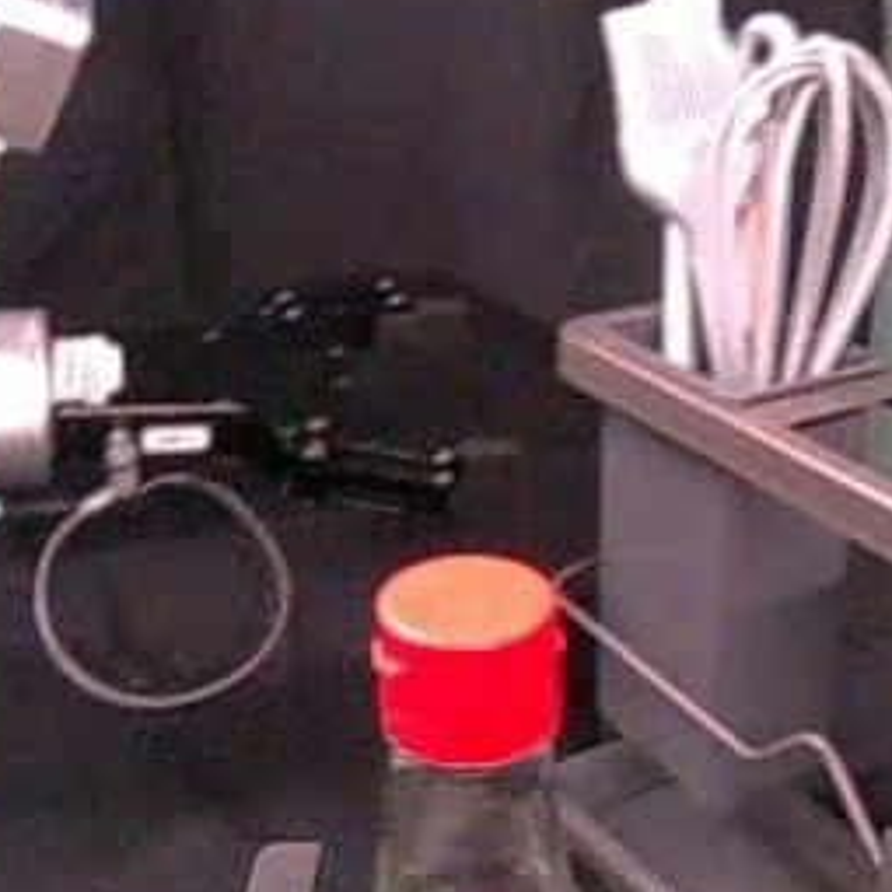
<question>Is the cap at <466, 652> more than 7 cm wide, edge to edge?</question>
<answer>No.</answer>
